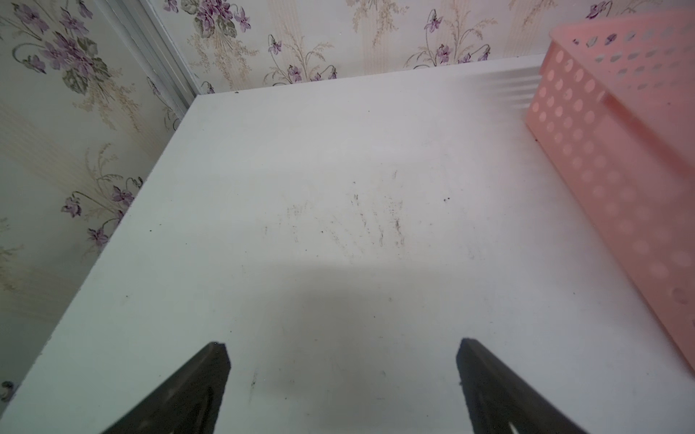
Please tell me the depth of the spot at 578,176 as seen from the camera. (Unit: centimeters)
Answer: 20.5 cm.
How far is the spot at 416,98 from the spot at 578,176? (Unit: centimeters)
Answer: 18.9 cm.
From the camera's point of view, is the spot at 63,358 more than 40 cm away?
Answer: Nope.
How far away from the viewer does the spot at 501,328 sit? (Unit: centimeters)
Answer: 16.4 cm.
